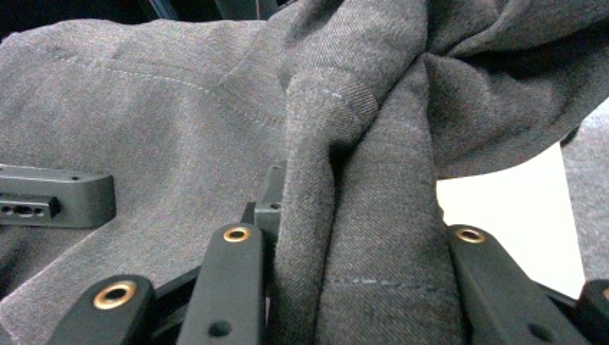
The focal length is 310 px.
Estimate how far from the lens pixel [204, 217] is. (Unit: m)
0.10

Need to know the nearer one: pixel [17, 311] or pixel [183, 288].
pixel [183, 288]

Check whether the distance from the camera to pixel [229, 105] exceeds 0.058 metres.
yes

Who is nearer to the camera, pixel [471, 135] or pixel [410, 111]?
pixel [410, 111]

Give the 3D distance separating pixel [229, 105] and pixel [17, 311]. (Unit: m)
0.09

For this image, determine the depth of pixel [84, 217]. (Unit: m)
0.11

